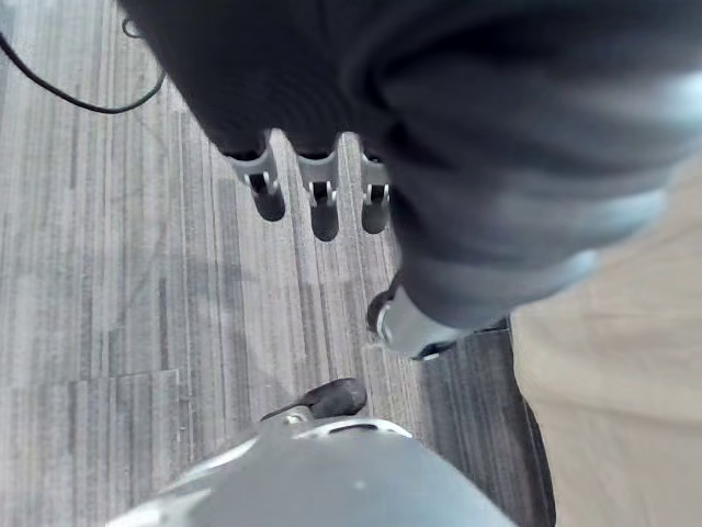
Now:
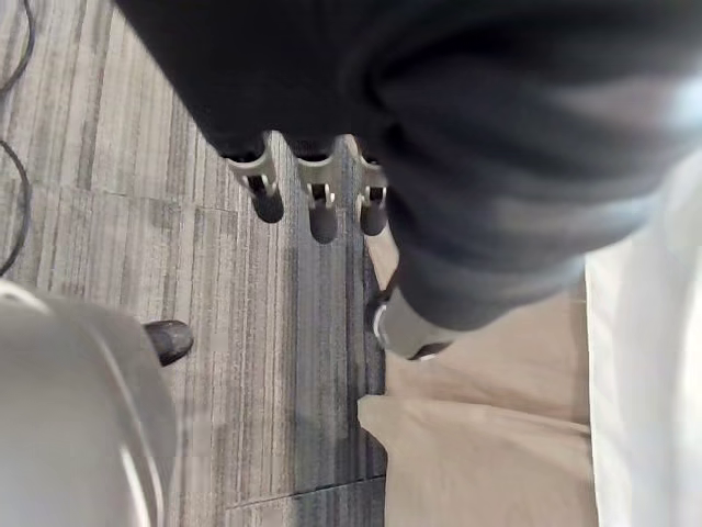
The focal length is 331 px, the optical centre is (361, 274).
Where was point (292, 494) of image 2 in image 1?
hidden
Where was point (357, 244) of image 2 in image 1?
hidden
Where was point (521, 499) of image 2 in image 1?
hidden
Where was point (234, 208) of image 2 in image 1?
hidden
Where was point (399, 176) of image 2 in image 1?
on the gripper
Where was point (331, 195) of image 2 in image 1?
on the gripper
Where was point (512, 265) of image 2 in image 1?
on the gripper
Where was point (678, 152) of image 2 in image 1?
on the gripper
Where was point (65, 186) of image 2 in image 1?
hidden
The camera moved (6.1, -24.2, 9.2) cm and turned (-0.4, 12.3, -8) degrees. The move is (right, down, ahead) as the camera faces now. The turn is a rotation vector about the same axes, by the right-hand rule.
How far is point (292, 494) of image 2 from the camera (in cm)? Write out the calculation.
Same point in image 1: hidden, so can't triangulate
Estimated depth: about 52.3 cm
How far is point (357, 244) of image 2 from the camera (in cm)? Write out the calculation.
Same point in image 1: hidden, so can't triangulate
Estimated depth: about 64.5 cm
